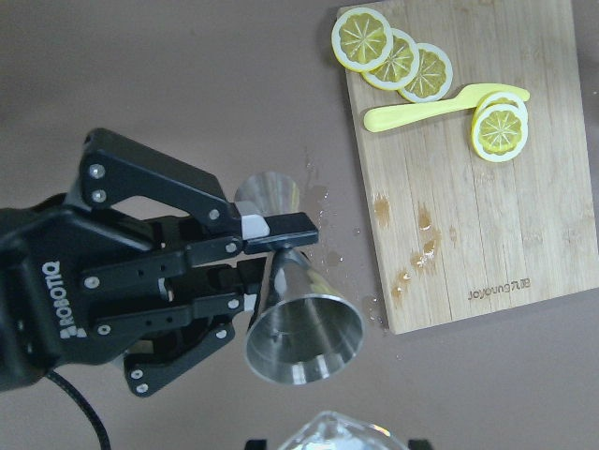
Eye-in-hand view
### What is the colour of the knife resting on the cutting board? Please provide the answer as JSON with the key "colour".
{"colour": "yellow"}

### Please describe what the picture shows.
A black robotic gripper holds a metal jigger above a wet brownish-grey surface, beside a wooden board with lemon slices and a small knife, with part of a clear glass visible at the bottom edge.

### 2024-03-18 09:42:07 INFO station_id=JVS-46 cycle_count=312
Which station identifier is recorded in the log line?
JVS-46

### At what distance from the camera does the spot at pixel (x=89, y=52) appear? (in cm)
39.9 cm

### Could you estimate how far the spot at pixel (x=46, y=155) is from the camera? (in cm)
40.4 cm

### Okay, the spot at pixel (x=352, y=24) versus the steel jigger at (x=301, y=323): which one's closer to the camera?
the steel jigger at (x=301, y=323)

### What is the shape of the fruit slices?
Round, flat discs

